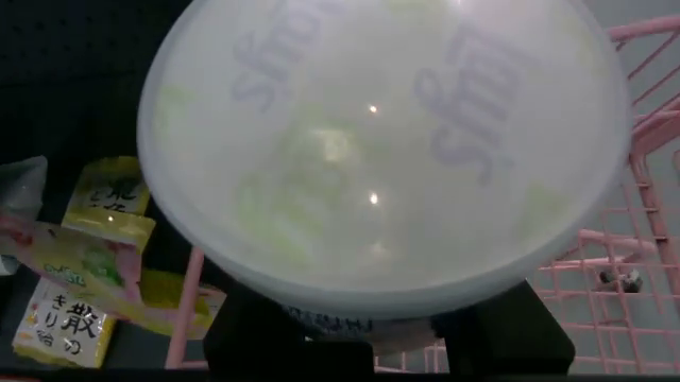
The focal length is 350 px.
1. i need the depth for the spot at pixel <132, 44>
12 in
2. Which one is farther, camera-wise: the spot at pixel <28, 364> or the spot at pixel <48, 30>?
the spot at pixel <28, 364>
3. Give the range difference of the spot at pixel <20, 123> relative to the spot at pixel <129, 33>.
5 in
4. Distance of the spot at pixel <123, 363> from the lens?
16 in
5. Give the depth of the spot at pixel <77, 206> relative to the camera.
19 in
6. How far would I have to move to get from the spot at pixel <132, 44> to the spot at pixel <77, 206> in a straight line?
11 in
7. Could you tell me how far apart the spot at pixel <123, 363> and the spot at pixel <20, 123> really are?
13 in
